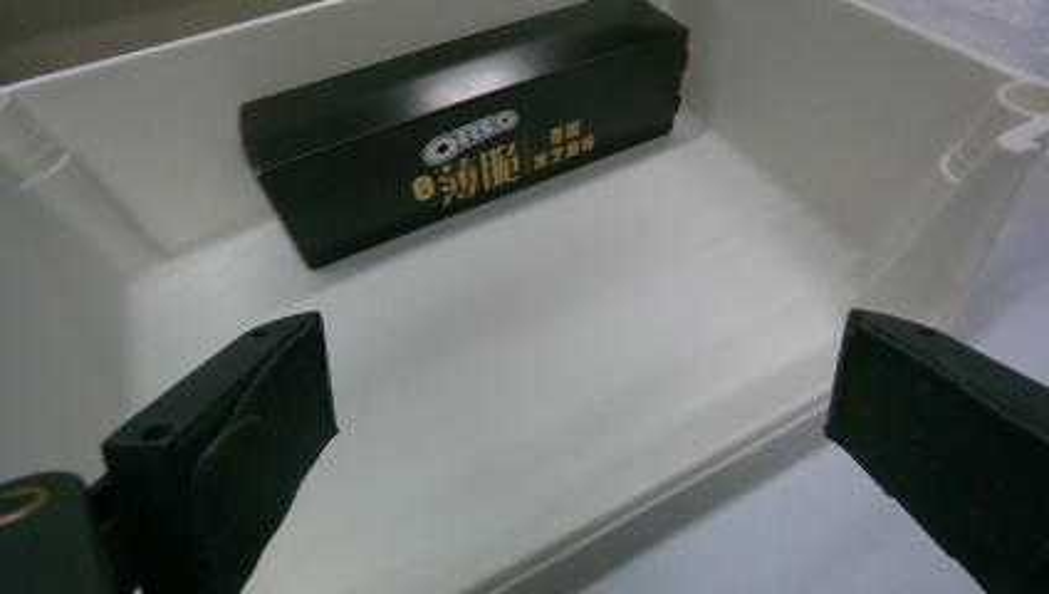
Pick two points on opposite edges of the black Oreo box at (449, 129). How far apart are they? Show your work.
Physical size ≈ 18.7 cm
Edges: (265, 191), (687, 50)
Size in pixels = √((687 − 265)² + (191 − 50)²) = 445 px
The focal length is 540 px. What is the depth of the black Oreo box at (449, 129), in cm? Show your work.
Depth = focal length × physical size / size in pixels = 540 × 18.7 / 445 = 22.7 cm
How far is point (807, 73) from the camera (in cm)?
20.5
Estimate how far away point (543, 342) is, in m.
0.20
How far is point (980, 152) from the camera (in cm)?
14.8
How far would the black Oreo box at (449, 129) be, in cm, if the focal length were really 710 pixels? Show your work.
Depth = focal length × physical size / size in pixels = 710 × 18.7 / 445 = 29.8 cm
